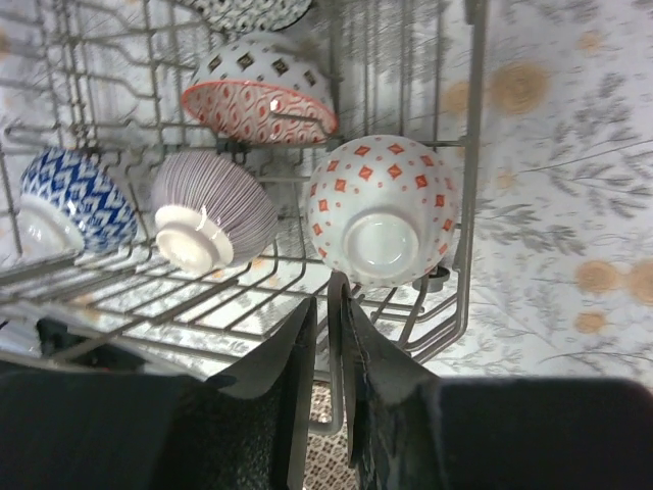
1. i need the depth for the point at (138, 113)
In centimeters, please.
44.6
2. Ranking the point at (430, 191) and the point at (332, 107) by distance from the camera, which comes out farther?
point at (332, 107)
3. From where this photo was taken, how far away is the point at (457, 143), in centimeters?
33.1
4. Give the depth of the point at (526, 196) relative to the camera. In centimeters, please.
32.2
